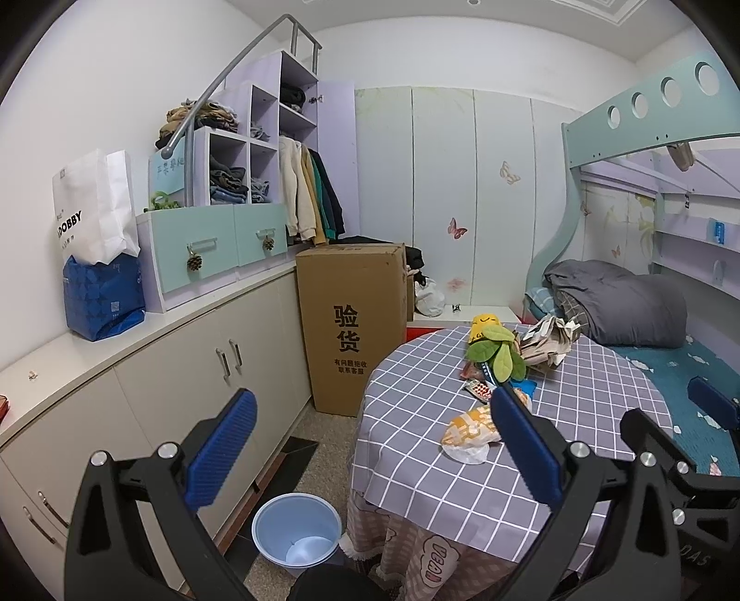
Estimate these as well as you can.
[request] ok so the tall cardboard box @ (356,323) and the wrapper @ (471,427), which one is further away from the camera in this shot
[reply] the tall cardboard box
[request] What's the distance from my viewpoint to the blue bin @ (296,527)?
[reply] about 691 millimetres
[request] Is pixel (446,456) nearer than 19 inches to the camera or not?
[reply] yep
